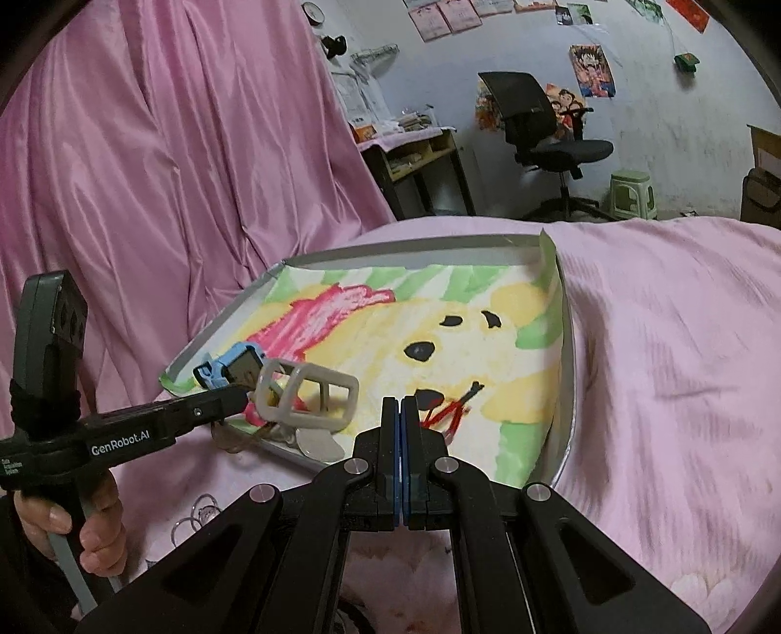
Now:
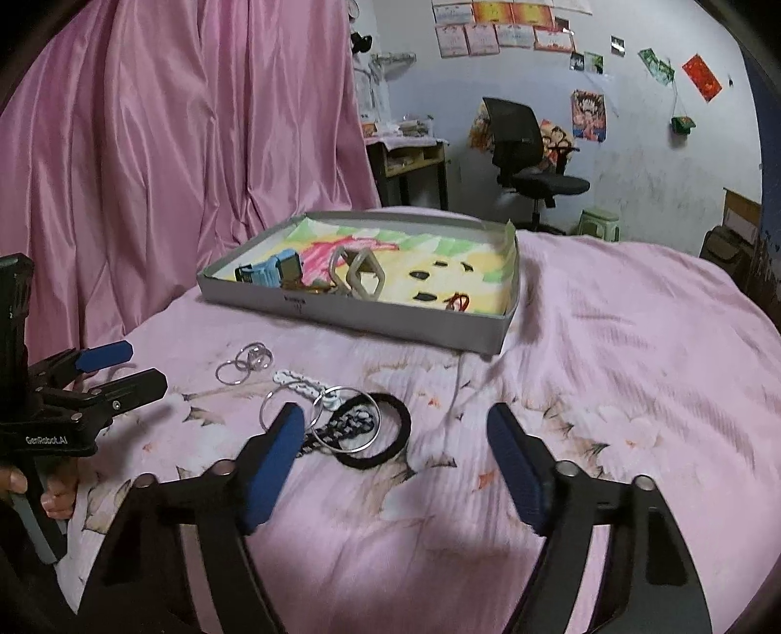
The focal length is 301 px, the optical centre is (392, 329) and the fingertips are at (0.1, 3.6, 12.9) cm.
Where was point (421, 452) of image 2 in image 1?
out of view
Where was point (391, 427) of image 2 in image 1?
out of view
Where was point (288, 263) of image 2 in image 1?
[240, 362]
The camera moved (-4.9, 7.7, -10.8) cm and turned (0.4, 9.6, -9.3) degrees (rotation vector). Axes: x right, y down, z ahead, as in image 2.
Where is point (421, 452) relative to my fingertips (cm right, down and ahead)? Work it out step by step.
In image 1: out of view, so can't triangulate
Depth ≈ 15.0 cm
Right of the camera ≈ 1.5 cm
Down from the camera ≈ 6.6 cm
Offset = (right, down, depth) - fingertips = (1.5, 6.6, 15.0) - (0.1, 3.6, 12.9) = (1.4, 3.0, 2.1) cm
Would the fingertips close on that exact spot? no
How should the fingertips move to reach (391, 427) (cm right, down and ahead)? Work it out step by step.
In image 1: out of view, so can't triangulate
Depth ≈ 17.5 cm
Right of the camera ≈ -0.1 cm
Down from the camera ≈ 6.0 cm
Offset = (right, down, depth) - fingertips = (-0.1, 6.0, 17.5) - (0.1, 3.6, 12.9) = (-0.2, 2.4, 4.6) cm
Would the fingertips close on that exact spot? no
